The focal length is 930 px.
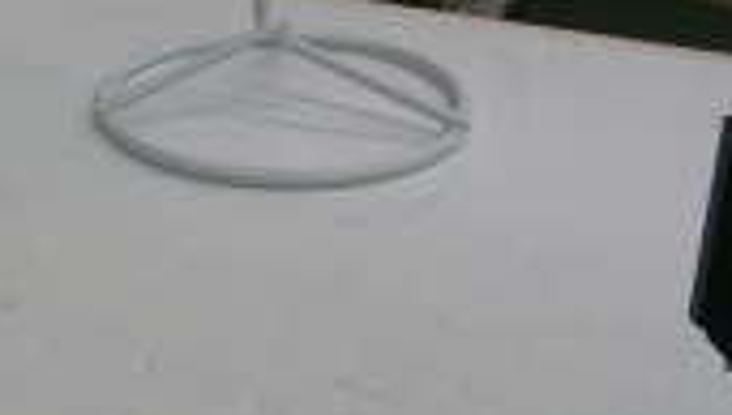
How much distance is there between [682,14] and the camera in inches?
48.88

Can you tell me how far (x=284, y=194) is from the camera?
11.14 inches

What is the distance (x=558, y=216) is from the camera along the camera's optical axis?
0.926 ft

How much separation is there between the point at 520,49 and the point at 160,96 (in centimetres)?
15.8

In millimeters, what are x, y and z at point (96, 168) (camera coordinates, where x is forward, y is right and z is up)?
(289, -86, 12)

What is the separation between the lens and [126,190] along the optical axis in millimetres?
277

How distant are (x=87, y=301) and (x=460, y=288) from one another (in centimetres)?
9.4

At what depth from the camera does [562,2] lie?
127.3cm

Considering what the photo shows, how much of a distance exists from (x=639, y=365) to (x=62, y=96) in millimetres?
223

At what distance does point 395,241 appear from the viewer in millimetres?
262

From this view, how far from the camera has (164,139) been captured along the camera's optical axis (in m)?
0.312

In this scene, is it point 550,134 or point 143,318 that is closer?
point 143,318

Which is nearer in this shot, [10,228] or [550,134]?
[10,228]

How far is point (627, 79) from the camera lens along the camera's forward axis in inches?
15.12

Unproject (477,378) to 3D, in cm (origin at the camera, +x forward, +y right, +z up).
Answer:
(21.4, 2.3, -3.7)

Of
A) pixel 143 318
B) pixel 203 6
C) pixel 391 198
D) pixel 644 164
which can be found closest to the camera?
pixel 143 318

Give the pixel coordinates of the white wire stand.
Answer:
(280,113)

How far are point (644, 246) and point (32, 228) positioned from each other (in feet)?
0.556
